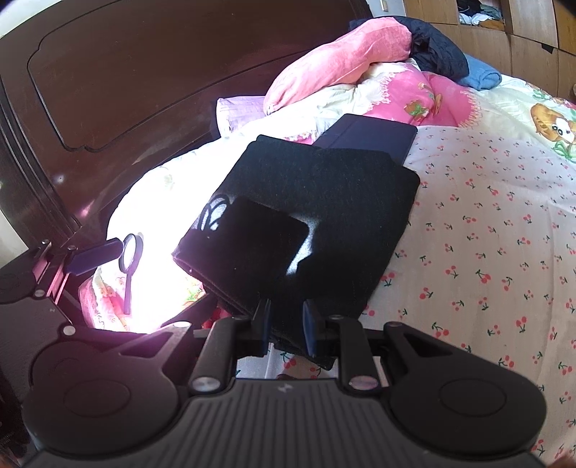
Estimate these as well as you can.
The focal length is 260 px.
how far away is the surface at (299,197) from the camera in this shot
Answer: 28.2 centimetres
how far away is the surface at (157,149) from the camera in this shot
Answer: 54.0 centimetres
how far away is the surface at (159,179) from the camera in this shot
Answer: 45.1 centimetres
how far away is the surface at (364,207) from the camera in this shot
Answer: 26.7 centimetres
